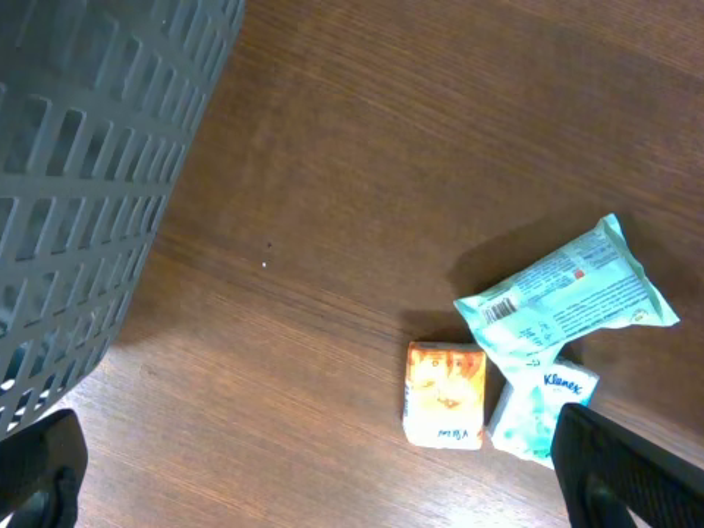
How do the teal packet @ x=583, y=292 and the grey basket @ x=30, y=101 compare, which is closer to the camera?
The grey basket
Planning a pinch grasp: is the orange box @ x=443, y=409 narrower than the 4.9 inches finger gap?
Yes
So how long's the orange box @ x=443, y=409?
3.1 inches
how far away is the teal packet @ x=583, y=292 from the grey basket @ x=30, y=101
12.9 inches
